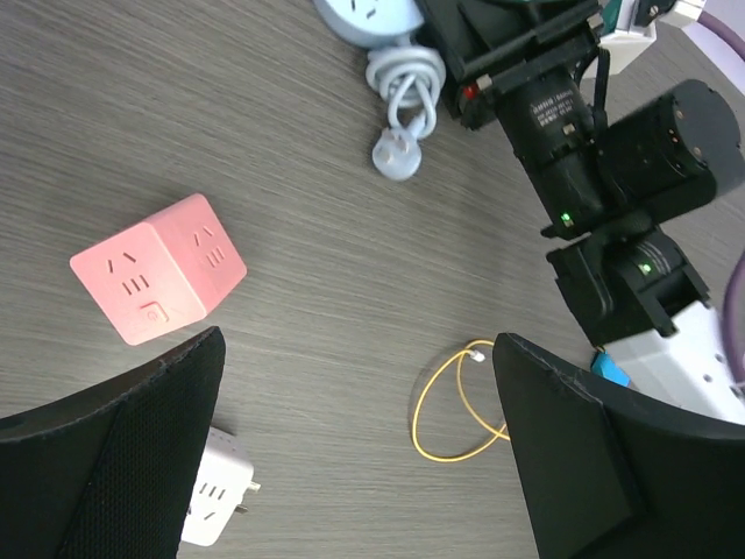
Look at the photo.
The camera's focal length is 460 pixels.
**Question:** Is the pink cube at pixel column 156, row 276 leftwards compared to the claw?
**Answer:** Yes.

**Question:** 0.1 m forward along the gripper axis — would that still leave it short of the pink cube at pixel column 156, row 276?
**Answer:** No.

